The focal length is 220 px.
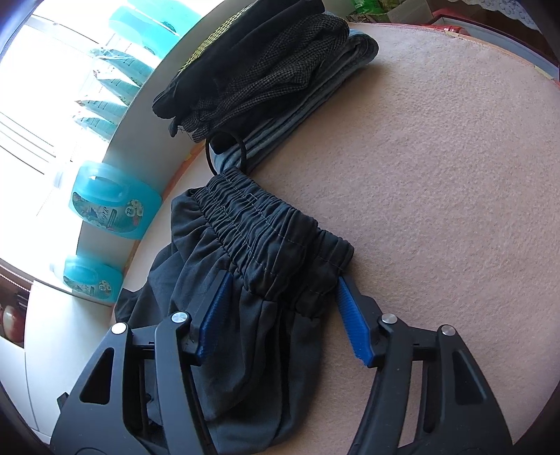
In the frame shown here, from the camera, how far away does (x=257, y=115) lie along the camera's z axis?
0.209 m

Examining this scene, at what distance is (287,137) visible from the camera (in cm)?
22.1

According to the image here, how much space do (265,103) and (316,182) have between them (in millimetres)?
103

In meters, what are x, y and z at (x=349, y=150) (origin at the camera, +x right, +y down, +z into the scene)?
(0.056, -0.060, 0.164)

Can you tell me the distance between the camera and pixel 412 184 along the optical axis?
4.74 inches

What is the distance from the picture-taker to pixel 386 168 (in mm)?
137

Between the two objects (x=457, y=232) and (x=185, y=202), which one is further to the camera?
(x=185, y=202)

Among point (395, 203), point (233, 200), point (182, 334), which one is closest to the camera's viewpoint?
point (182, 334)

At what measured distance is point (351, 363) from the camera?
0.100 metres

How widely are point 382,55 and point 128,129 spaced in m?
0.470

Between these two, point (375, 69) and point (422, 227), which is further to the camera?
point (375, 69)

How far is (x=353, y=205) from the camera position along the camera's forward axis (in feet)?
0.474

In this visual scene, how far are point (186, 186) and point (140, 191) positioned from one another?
0.515ft

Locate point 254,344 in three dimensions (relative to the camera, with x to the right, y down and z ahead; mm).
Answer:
(-14, 66, 105)

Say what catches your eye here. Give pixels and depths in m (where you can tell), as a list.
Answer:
- black hair tie (224, 151)
- pants (245, 333): 0.106 m
- elastic waistband (266, 224): 0.128 m

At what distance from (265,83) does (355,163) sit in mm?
114

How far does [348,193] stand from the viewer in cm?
15.1

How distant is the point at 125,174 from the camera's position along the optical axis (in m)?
0.385
